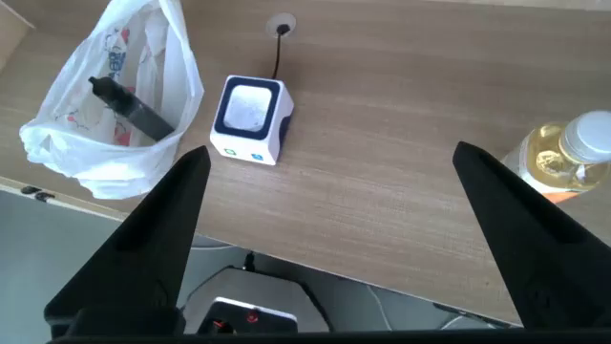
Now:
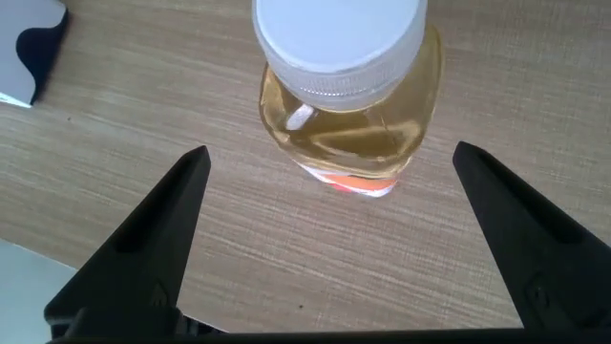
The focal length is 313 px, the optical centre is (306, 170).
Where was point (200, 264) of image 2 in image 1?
[415, 261]
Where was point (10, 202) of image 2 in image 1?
[264, 226]
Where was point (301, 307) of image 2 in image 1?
[487, 283]
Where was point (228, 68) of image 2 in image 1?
[411, 142]
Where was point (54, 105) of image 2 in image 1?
[289, 163]
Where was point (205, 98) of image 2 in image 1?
[399, 160]
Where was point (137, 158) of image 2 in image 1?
[358, 196]
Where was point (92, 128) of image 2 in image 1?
[319, 178]
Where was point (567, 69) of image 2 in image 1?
out of view
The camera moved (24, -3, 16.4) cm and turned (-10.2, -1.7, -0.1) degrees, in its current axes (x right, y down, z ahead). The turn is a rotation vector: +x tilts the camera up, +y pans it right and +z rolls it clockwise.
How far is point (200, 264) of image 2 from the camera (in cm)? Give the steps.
In image 1: (415, 261)
Lens distortion: small
Corrected for the turn = (415, 261) rotated by (10.2, 1.7, 0.1) degrees = (421, 204)
Shift in x = 421 - 200 = 221 px
Pixels from centre = 421 - 306 = 115 px
Depth = (focal length · move right - pixels from centre · move ahead) / shift = (313 · 24 - 115 · 16.4) / 221 = (7512 - 1886) / 221 = 5626 / 221 = 25.5 cm
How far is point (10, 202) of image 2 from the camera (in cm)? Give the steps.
In image 1: (264, 226)
Lens distortion: small
Corrected for the turn = (264, 226) rotated by (10.2, 1.7, 0.1) degrees = (274, 170)
Shift in x = 274 - 10 = 264 px
Pixels from centre = 274 - 306 = -32 px
Depth = (focal length · move right - pixels from centre · move ahead) / shift = (313 · 24 - (-32) · 16.4) / 264 = (7512 - (-524.8)) / 264 = 8036.8 / 264 = 30.4 cm
